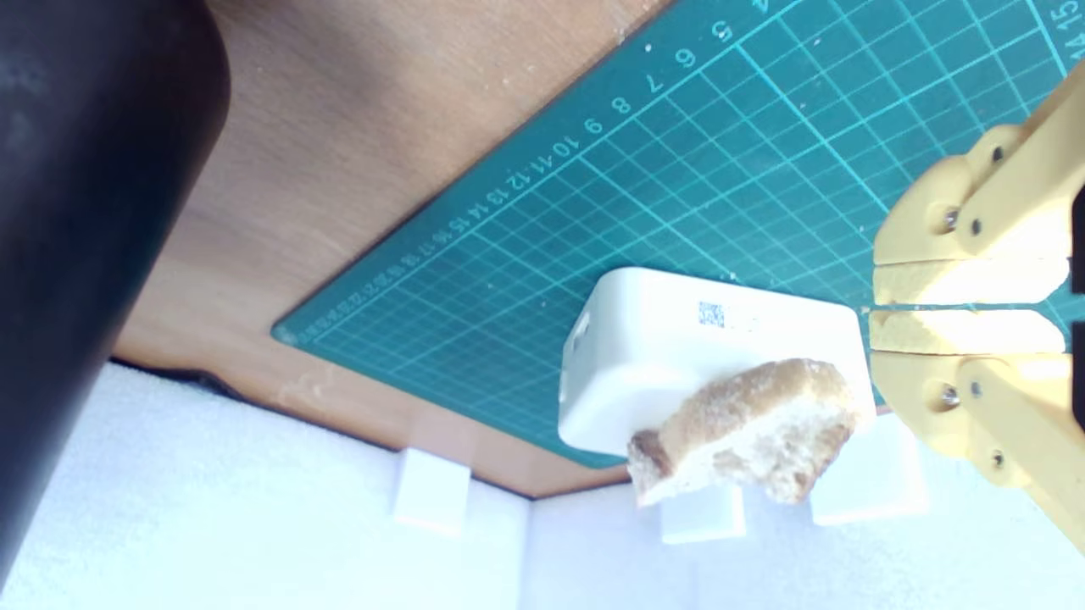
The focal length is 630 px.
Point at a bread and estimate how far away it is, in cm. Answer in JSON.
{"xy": [781, 439], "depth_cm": 26.7}
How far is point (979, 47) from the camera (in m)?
0.190
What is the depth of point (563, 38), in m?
0.208
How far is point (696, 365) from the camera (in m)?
0.279
